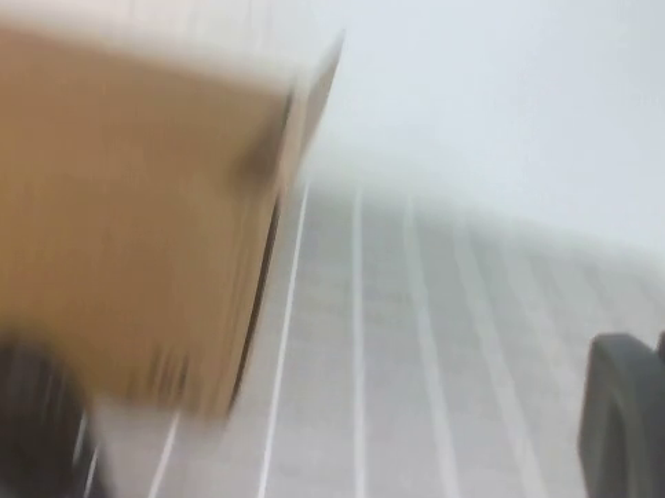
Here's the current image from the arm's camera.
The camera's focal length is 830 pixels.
### Is the distance from the camera to the spot at (x=90, y=251) greater than the distance to the spot at (x=448, y=65)? Reply YES or NO.
NO

### Give me the range from the camera to the spot at (x=628, y=373).
The spot at (x=628, y=373) sits about 4.0 in away.

### is the camera less than 7 in away from the spot at (x=83, y=366)
Reply YES or NO.
NO

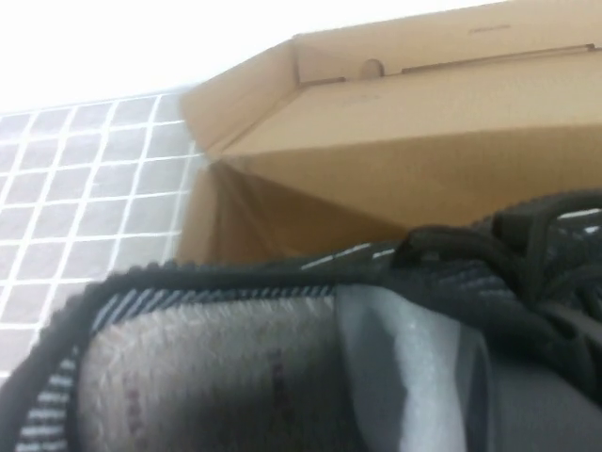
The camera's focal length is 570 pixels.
### Is the distance from the camera to the spot at (x=213, y=184) greater than the distance to the spot at (x=559, y=359)? Reply YES or NO.
YES

### Give me the range from the camera to the spot at (x=229, y=188).
The spot at (x=229, y=188) sits about 13.5 in away.

### is the camera less than 10 in away from the spot at (x=97, y=241)
Reply YES or NO.
NO

